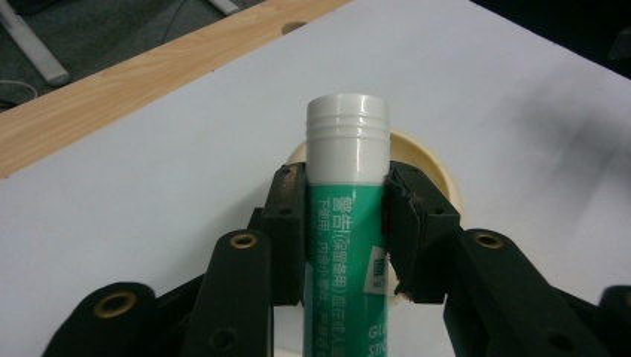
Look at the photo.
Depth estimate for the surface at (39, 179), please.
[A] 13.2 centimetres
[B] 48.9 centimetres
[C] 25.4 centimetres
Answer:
C
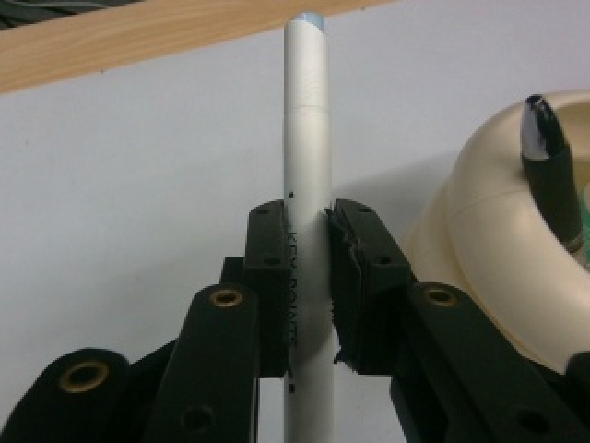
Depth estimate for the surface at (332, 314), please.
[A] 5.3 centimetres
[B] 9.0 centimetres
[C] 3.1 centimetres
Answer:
B
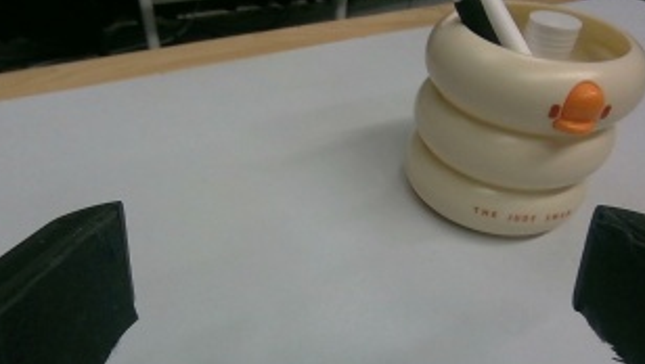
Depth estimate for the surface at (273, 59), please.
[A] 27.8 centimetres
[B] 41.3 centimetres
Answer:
B
